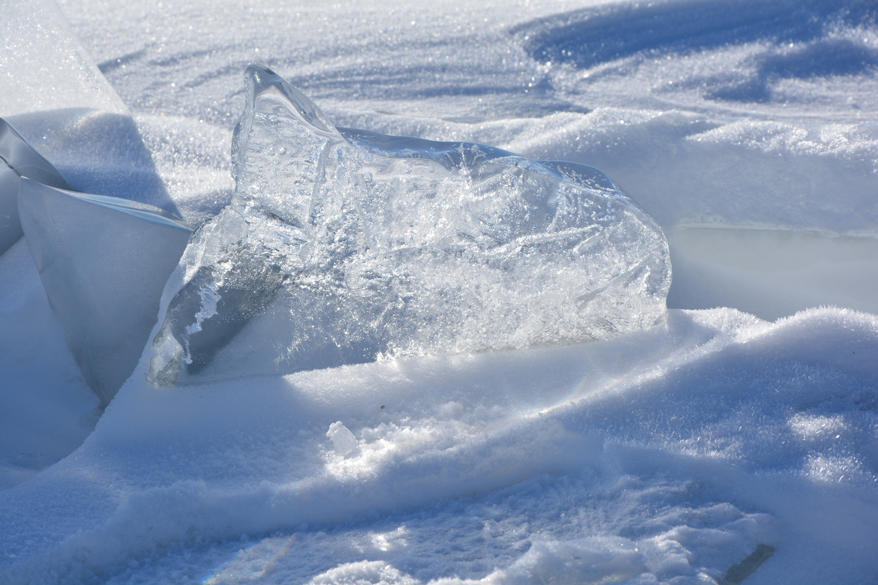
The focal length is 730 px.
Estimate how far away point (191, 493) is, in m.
0.79
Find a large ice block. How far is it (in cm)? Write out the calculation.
Pixel: (399, 252)
Endpoints: (184, 256), (665, 245)
Size in pixels = √((665 - 184)² + (256 - 245)²) = 481 px
Physical size ≈ 65.0 cm
Distance = focal length × physical size / size in pixels = 730 × 65.0 / 481 = 98.6 cm
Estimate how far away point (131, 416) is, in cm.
90.2
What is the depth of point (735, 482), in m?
0.79
